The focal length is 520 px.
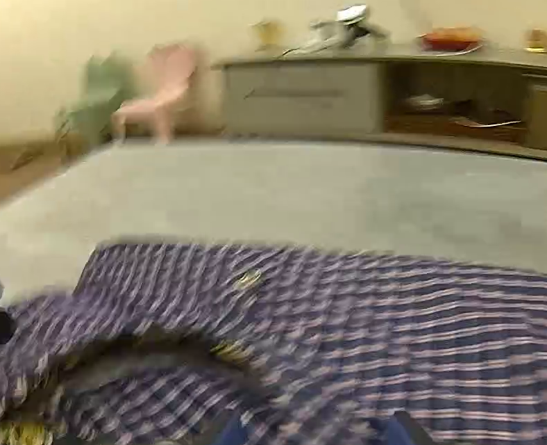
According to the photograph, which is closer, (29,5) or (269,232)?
(269,232)

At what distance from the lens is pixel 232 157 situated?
71.9 centimetres

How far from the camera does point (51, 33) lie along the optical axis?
104.24 inches

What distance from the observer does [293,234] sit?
0.477 meters

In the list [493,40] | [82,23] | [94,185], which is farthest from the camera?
[82,23]

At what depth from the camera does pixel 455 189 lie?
1.750 feet

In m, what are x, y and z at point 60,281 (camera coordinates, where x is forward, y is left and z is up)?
(0.460, 0.203, -0.050)

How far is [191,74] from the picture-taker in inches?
92.99

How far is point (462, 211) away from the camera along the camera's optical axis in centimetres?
48.6

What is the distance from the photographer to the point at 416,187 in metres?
0.547

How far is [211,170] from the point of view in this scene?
68.2 cm

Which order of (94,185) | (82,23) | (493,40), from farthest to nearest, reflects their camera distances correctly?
(82,23) → (493,40) → (94,185)

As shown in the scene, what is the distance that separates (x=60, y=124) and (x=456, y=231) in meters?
2.503

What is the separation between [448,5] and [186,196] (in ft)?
5.203

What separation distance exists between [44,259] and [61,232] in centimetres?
6.5

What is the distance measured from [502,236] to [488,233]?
0.045ft

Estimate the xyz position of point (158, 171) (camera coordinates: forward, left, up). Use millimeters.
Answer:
(710, 160, 74)

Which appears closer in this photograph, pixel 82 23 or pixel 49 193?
pixel 49 193

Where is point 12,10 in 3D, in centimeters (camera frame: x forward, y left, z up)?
(269.2, 158.8, 134.6)

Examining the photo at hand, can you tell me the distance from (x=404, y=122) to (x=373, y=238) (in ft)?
4.529

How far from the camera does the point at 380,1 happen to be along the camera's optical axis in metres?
1.872

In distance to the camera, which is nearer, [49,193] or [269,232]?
[269,232]

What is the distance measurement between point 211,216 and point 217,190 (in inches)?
3.05
